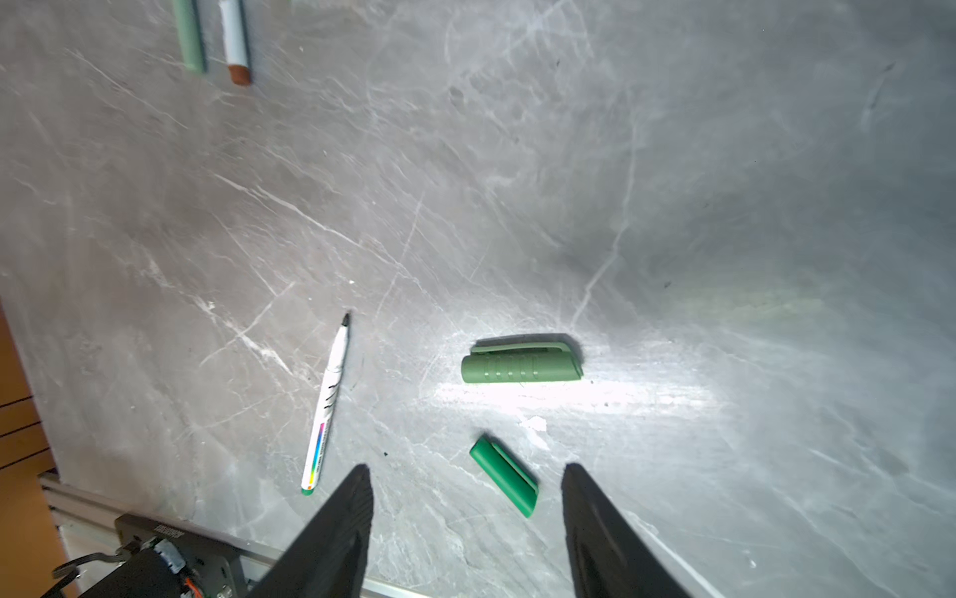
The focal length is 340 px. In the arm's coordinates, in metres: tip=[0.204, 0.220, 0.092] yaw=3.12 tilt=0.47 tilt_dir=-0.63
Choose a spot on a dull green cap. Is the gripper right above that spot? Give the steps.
Dull green cap: pixel (520, 364)
Going straight down, the gripper lands at: (527, 375)
Gap right in the image: about -0.003 m
Gap up in the image: about 0.005 m
Image right, in the arm's axes = (cos(yaw), sin(yaw)) = (cos(3.12), sin(3.12)) = (-1.000, 0.022)
Image up, in the arm's axes = (-sin(yaw), cos(yaw)) = (-0.022, -1.000)
Move = gap right * image right + gap up * image up = -0.003 * (-1.000, 0.022) + 0.005 * (-0.022, -1.000) = (0.003, -0.005) m
Goal = tip + move = (0.204, 0.220) + (0.003, -0.005) = (0.207, 0.215) m
Distance to move = sqrt(0.003^2 + (-0.005)^2) = 0.006 m
Lined up (within 0.02 m)? 0.006 < 0.02, so yes
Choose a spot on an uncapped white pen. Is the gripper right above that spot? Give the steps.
Uncapped white pen: pixel (329, 403)
Going straight down, the gripper lands at: (527, 375)
Gap right in the image: about -0.126 m
Gap up in the image: about -0.041 m
Image right, in the arm's axes = (cos(yaw), sin(yaw)) = (cos(3.12), sin(3.12)) = (-1.000, 0.022)
Image up, in the arm's axes = (-sin(yaw), cos(yaw)) = (-0.022, -1.000)
Move = gap right * image right + gap up * image up = -0.126 * (-1.000, 0.022) + (-0.041) * (-0.022, -1.000) = (0.127, 0.038) m
Goal = tip + move = (0.204, 0.220) + (0.127, 0.038) = (0.331, 0.258) m
Distance to move = sqrt(0.127^2 + 0.038^2) = 0.133 m
Lined up (within 0.02 m)? 0.133 >= 0.02, so no
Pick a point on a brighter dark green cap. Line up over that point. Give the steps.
Brighter dark green cap: pixel (505, 477)
Going straight down, the gripper lands at: (527, 375)
Gap right in the image: about -0.009 m
Gap up in the image: about -0.055 m
Image right, in the arm's axes = (cos(yaw), sin(yaw)) = (cos(3.12), sin(3.12)) = (-1.000, 0.022)
Image up, in the arm's axes = (-sin(yaw), cos(yaw)) = (-0.022, -1.000)
Move = gap right * image right + gap up * image up = -0.009 * (-1.000, 0.022) + (-0.055) * (-0.022, -1.000) = (0.010, 0.055) m
Goal = tip + move = (0.204, 0.220) + (0.010, 0.055) = (0.214, 0.275) m
Distance to move = sqrt(0.010^2 + 0.055^2) = 0.056 m
Lined up already (within 0.02 m)? 0.056 >= 0.02, so no
